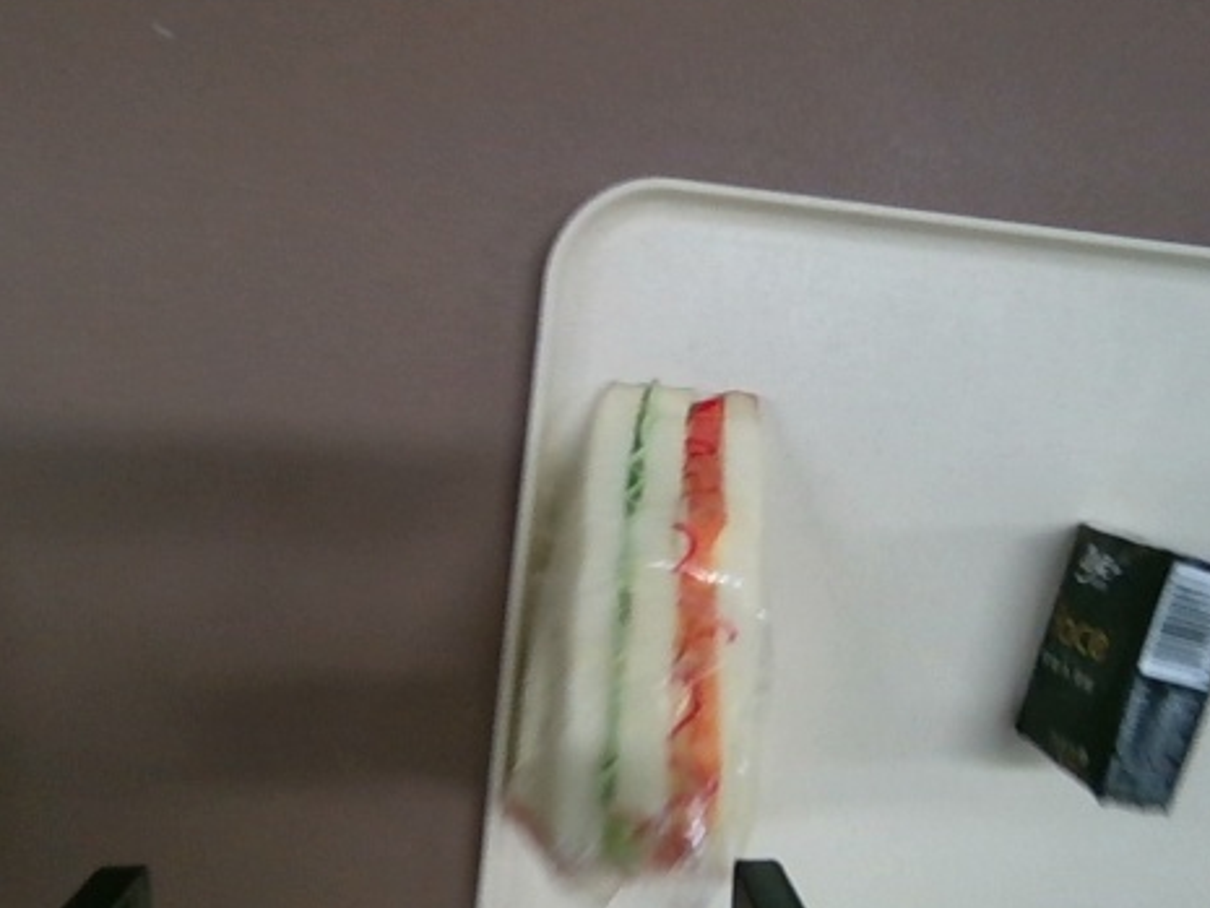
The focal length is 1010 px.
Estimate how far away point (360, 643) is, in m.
0.327
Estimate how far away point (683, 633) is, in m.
0.253
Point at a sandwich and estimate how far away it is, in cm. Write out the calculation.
Location: (641, 630)
Endpoints: (617, 888), (673, 389)
Size in pixels = √((673 − 617)² + (888 − 389)²) = 502 px
Physical size ≈ 13.6 cm
Distance = focal length × physical size / size in pixels = 1010 × 13.6 / 502 = 27.4 cm
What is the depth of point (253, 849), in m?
0.333
